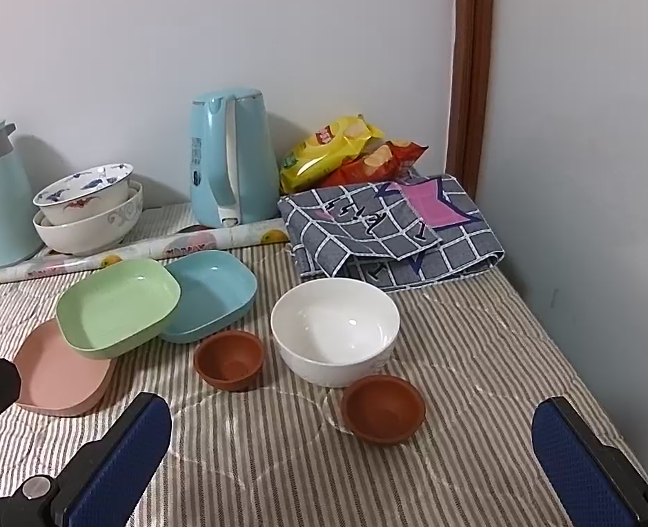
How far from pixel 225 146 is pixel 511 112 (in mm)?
471

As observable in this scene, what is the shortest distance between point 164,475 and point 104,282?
26.0 centimetres

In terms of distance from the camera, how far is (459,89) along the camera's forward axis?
72.5 centimetres

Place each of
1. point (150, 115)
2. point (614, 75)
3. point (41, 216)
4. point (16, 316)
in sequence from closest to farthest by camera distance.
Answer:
1. point (614, 75)
2. point (16, 316)
3. point (41, 216)
4. point (150, 115)

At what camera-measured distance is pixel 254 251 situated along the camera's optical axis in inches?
23.83

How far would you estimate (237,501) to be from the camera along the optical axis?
30.5 cm

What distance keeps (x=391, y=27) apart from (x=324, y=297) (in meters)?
0.52

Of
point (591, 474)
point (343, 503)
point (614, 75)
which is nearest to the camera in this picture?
point (591, 474)

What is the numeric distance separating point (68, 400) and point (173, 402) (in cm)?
12.4

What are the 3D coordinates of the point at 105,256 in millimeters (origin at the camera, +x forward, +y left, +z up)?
(577, 327, 12)

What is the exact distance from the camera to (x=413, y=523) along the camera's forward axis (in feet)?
0.93

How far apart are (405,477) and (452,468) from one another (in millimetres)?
42

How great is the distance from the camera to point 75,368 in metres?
0.41

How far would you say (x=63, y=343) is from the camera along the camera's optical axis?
441mm

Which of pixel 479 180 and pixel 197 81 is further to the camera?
pixel 479 180

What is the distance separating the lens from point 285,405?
1.269ft

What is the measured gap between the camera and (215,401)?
389mm

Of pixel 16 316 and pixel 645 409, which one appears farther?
pixel 16 316

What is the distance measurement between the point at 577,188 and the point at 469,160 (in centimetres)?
30.0

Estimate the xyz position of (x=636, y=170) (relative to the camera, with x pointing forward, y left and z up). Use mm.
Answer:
(395, -367, 114)

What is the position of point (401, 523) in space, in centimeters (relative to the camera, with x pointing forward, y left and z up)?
(28.4, -5.8, -20.3)

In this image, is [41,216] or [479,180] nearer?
[41,216]

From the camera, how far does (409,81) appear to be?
73.1 cm
